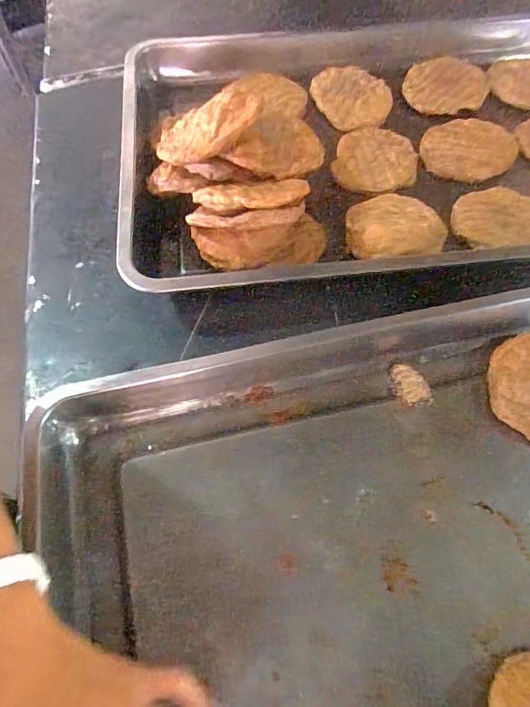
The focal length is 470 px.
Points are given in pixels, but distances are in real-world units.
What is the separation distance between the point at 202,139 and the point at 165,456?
0.288 meters

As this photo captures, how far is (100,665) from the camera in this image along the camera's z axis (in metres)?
0.260

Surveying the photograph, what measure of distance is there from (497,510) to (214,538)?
22.5 centimetres

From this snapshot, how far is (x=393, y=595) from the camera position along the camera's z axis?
0.336 metres

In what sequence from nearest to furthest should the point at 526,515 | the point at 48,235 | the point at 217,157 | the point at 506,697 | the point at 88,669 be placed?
the point at 88,669, the point at 506,697, the point at 526,515, the point at 217,157, the point at 48,235

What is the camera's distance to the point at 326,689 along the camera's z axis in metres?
0.306

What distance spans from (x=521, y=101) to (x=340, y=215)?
299 mm

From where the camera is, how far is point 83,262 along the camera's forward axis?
19.64 inches

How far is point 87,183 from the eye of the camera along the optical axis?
1.849 ft

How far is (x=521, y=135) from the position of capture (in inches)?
21.60

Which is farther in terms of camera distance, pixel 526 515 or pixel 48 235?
pixel 48 235

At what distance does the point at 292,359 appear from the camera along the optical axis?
1.314 ft

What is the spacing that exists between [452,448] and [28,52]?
2261mm

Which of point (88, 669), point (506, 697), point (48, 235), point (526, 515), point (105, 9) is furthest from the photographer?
point (105, 9)

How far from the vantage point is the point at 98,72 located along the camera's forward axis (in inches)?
25.55

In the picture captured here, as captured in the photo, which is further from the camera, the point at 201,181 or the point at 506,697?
the point at 201,181

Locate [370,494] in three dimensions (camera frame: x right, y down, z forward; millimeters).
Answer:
(85, 114, 371)

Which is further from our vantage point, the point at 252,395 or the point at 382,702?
the point at 252,395

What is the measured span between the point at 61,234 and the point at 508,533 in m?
0.528

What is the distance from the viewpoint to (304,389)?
0.412 m

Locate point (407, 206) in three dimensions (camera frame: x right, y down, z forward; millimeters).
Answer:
(150, -154, 492)

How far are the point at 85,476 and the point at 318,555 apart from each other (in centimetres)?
19.6

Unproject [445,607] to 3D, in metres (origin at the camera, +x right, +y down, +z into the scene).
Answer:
(0.131, 0.185, 0.333)
